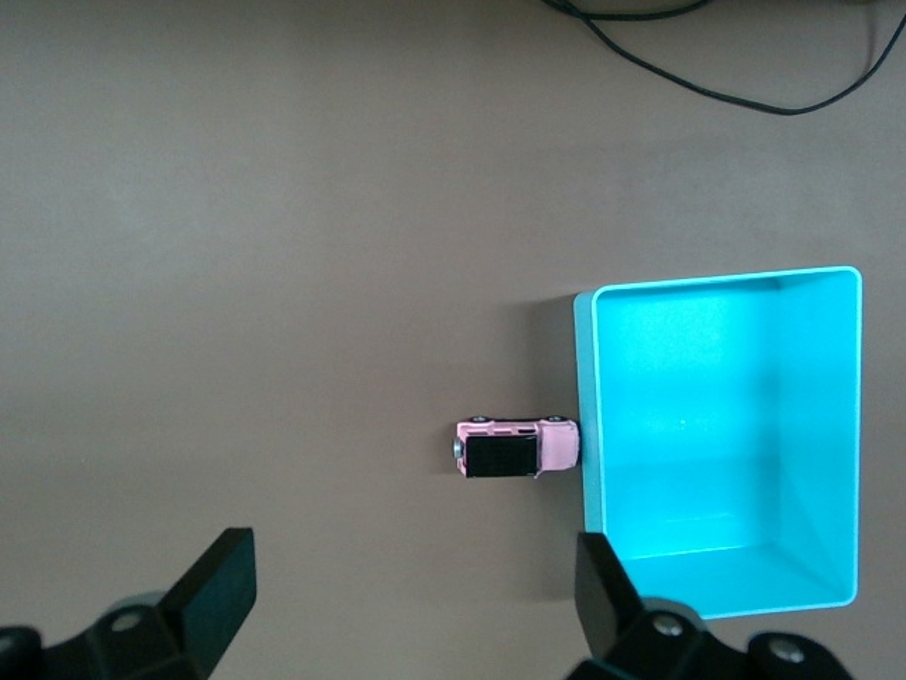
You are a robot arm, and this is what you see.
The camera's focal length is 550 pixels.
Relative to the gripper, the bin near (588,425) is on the right.
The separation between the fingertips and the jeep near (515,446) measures 38 cm.
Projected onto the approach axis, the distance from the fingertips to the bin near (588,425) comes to 36 cm.
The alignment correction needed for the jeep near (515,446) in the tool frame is 7 cm right and 9 cm down.
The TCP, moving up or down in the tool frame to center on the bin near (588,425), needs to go 6 cm down.
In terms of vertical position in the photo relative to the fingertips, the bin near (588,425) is further up.
